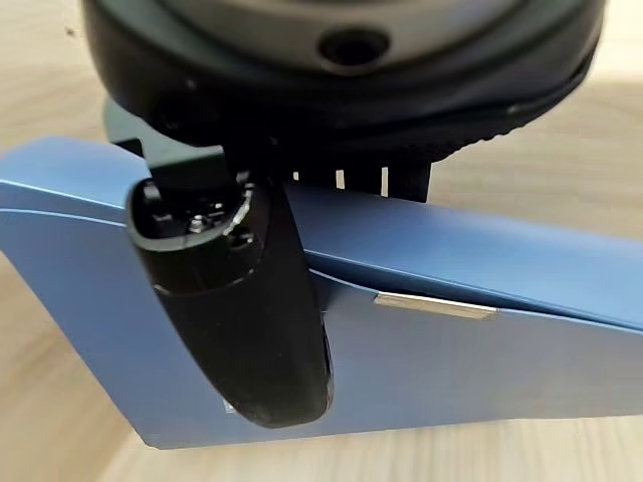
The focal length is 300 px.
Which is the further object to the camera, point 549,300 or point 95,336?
point 95,336

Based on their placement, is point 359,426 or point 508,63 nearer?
point 508,63

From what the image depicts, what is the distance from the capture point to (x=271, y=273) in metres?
0.066

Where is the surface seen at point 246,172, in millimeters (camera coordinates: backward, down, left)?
(-61, -16, 15)

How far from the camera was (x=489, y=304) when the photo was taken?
0.313 feet

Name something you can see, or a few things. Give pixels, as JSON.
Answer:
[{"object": "wooden shelf", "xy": [523, 457]}, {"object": "blue folder", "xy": [482, 351]}]

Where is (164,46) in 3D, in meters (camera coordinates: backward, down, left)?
(-0.043, -0.029, 0.022)

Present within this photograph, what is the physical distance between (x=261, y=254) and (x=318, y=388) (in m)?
0.047

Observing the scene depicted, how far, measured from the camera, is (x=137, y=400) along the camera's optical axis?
16.4cm

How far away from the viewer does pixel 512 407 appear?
0.141m

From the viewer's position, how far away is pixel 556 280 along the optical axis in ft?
0.325

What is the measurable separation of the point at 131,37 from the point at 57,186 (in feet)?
0.244

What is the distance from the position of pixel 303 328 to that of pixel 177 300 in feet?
0.101

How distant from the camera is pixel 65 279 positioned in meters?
0.111

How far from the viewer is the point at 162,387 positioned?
15.6 centimetres

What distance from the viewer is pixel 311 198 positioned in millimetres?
103

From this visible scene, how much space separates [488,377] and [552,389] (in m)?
0.032

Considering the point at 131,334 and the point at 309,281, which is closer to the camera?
the point at 309,281
